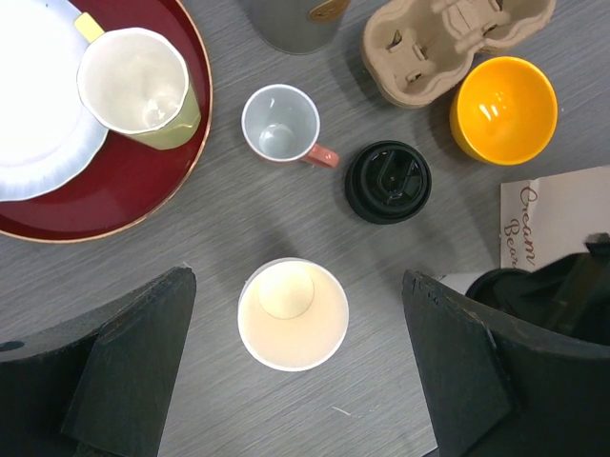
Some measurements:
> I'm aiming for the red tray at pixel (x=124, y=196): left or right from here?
left
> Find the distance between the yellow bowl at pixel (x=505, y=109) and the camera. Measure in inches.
16.3 in
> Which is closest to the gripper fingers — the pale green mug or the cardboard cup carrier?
the pale green mug
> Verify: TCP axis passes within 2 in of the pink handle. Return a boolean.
false
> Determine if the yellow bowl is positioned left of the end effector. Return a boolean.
false
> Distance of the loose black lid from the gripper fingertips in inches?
10.5 in
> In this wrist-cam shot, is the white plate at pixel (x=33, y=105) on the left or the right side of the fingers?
left
